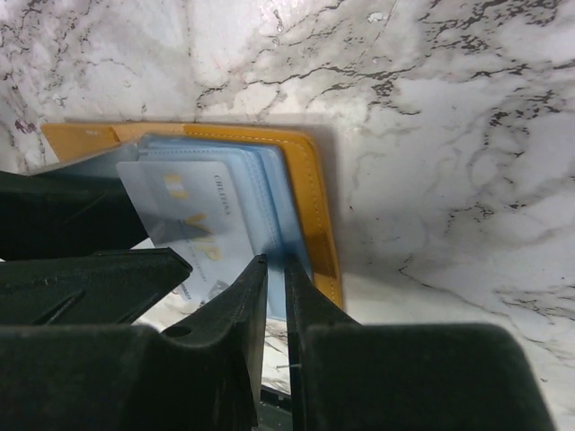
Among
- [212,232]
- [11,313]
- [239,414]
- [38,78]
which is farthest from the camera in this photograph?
[38,78]

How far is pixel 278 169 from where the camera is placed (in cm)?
12.2

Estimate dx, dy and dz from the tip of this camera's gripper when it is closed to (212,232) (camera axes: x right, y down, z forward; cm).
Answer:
(-2.8, -1.3, 0.2)

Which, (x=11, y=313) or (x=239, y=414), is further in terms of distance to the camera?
(x=11, y=313)

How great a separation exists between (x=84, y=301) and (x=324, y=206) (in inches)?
3.59

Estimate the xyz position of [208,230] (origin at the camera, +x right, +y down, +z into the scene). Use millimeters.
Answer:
(-35, 5, 151)

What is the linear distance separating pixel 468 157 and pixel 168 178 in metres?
0.108

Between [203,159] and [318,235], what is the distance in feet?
0.170

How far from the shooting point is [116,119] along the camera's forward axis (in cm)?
16.6

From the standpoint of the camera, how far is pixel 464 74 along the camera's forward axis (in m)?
0.087

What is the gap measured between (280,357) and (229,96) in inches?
6.28

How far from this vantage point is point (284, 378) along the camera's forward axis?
0.230m

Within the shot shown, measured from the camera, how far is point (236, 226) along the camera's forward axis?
0.474ft

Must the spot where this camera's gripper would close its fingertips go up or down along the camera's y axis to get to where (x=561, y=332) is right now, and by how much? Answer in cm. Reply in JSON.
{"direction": "down", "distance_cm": 1.8}

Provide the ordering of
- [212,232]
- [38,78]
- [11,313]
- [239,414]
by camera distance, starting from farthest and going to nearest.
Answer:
[38,78]
[212,232]
[11,313]
[239,414]

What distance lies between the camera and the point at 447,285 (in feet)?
0.409

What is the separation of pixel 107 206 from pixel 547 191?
164 mm

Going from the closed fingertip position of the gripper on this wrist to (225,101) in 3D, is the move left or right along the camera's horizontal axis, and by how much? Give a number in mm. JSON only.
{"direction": "left", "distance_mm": 18}

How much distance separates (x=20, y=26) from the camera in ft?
0.534

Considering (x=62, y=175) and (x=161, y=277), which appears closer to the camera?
(x=161, y=277)

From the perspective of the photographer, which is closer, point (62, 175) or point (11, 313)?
point (11, 313)

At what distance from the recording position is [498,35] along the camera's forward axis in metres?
0.079

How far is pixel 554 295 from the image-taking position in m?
0.107

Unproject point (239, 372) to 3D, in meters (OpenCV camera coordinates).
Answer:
(-0.012, 0.037, 0.084)

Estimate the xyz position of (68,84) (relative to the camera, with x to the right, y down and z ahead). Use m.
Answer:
(-0.108, -0.065, 0.169)

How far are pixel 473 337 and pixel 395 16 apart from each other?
8.3 cm

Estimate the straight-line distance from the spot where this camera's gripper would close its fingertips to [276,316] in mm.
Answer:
38
